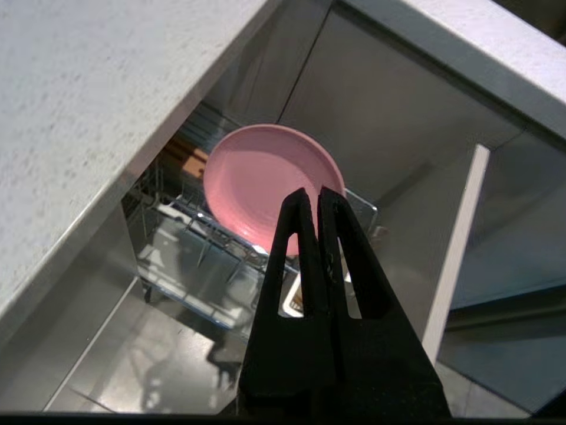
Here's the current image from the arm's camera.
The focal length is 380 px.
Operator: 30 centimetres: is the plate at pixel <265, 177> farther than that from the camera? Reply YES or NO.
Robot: YES
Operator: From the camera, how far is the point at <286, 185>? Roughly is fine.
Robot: Around 60 centimetres
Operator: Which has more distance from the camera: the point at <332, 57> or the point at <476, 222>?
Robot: The point at <476, 222>
